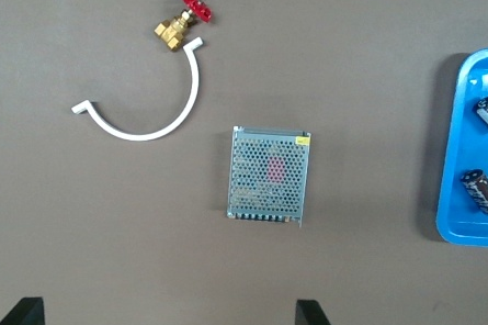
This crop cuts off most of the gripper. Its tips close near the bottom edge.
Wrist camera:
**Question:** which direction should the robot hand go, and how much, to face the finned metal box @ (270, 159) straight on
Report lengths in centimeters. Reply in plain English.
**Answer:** 10.7 centimetres to the right and 3.0 centimetres up in the gripper frame.

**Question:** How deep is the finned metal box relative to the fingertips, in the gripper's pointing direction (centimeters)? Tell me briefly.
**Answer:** 40.4 centimetres forward.

